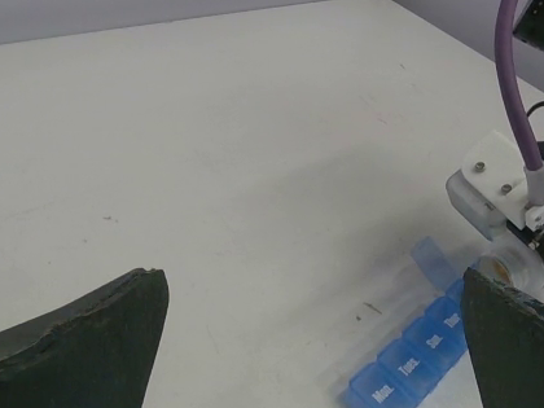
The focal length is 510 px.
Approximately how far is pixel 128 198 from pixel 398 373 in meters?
0.253

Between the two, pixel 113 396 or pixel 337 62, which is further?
pixel 337 62

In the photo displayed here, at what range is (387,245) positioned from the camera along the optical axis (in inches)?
16.84

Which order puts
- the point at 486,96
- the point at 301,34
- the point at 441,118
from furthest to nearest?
the point at 301,34
the point at 486,96
the point at 441,118

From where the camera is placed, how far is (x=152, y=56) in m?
0.597

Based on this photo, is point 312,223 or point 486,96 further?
point 486,96

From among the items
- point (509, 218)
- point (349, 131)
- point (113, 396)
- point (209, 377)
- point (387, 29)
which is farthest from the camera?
point (387, 29)

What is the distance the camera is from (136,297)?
12.9 centimetres

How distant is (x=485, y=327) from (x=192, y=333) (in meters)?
0.251

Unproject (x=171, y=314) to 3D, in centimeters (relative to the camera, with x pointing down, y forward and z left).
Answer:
(7.6, 35.1, 6.8)

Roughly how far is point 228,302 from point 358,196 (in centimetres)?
17.0

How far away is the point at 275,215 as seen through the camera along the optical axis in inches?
17.10

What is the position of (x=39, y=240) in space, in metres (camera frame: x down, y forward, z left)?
(0.027, 0.383, 0.169)

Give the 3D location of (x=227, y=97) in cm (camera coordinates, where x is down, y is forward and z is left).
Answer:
(-11.4, 55.7, 4.7)

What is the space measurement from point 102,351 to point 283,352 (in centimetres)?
24.4

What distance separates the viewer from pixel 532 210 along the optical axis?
23.4cm

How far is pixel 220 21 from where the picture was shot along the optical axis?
2.275ft

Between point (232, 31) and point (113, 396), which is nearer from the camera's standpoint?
point (113, 396)

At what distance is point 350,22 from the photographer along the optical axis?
758mm

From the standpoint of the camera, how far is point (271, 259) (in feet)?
1.307

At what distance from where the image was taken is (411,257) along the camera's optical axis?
38.3cm

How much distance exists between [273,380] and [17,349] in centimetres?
25.6

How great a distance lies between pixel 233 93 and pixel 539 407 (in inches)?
20.02
